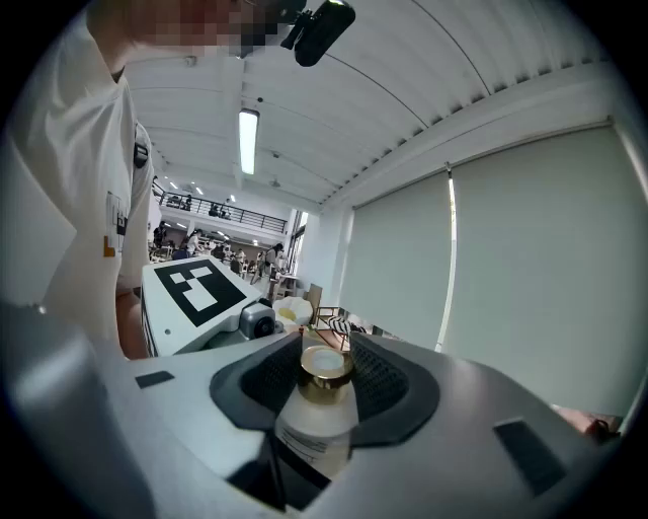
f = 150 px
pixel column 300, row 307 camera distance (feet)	10.5
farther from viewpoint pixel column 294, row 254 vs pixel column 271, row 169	pixel column 294, row 254
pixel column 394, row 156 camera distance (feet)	5.6
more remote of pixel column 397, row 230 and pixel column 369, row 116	pixel column 397, row 230
